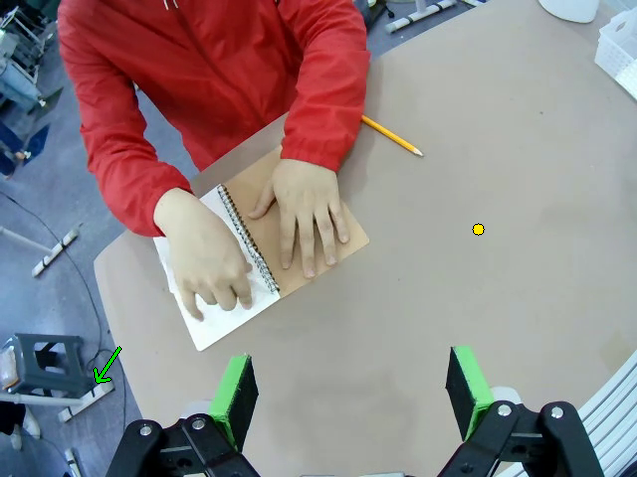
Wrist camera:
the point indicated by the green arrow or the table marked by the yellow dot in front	the table marked by the yellow dot
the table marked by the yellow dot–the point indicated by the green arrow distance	189.1 centimeters
